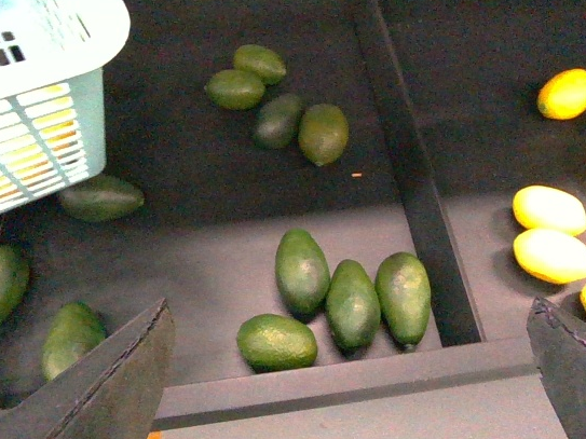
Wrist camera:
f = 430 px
Of the spot at pixel <261, 238> and the spot at pixel <23, 378>, which is a longer way from the camera?
spot at pixel <261, 238>
Relative to the camera, is the spot at pixel <80, 370> nearer than the spot at pixel <344, 269>? Write 1 for yes and 0 for no.
1
If I drew a straight line from the spot at pixel <37, 298> to the spot at pixel <80, 370>, how long would it be? Measure in mm. Number only.
407
Using depth, how far is the spot at pixel <296, 182> from the spot at pixel <341, 297>? Measure in mm. Number only.
179
Between the spot at pixel <23, 378> and the spot at pixel <261, 238>, how far is it? Measure in mm. Number only.
259
